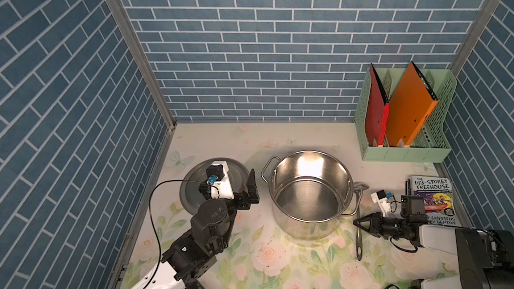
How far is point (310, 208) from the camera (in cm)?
106.1
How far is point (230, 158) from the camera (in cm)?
109.1
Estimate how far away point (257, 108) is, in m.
1.209
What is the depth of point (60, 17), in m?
0.655
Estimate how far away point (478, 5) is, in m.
0.879
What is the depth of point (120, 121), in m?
0.888
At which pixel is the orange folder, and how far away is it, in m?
(406, 105), 1.039 m
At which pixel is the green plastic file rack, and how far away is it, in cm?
(431, 143), 115.2 cm
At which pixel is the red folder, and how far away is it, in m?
(378, 99), 0.888 m
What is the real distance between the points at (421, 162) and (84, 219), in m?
1.169
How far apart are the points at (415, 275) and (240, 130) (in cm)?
86.1
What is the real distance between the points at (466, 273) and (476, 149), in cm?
61.6
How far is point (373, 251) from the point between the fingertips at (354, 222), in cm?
10.8
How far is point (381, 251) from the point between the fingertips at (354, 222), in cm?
12.3
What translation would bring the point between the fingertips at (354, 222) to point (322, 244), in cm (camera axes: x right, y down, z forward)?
-10.9, 6.8, -1.9
